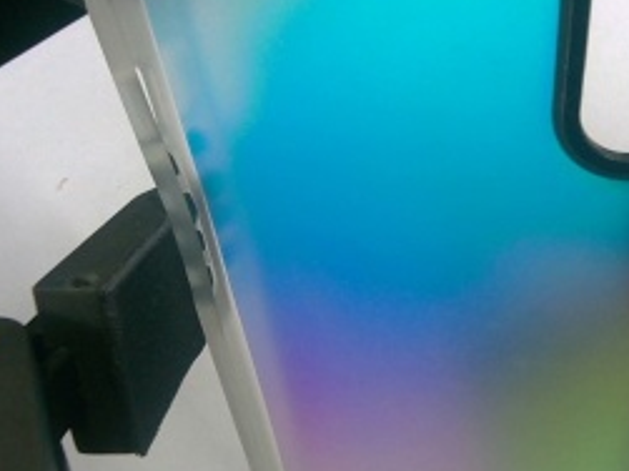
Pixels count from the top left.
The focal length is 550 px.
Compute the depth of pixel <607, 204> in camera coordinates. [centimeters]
6.5 cm
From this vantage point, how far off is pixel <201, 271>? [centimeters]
8.3 cm
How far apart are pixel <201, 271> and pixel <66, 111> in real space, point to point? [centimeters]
31.6 cm
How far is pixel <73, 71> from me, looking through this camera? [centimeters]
38.4 cm
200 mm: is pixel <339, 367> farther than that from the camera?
no
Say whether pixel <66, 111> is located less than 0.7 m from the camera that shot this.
yes
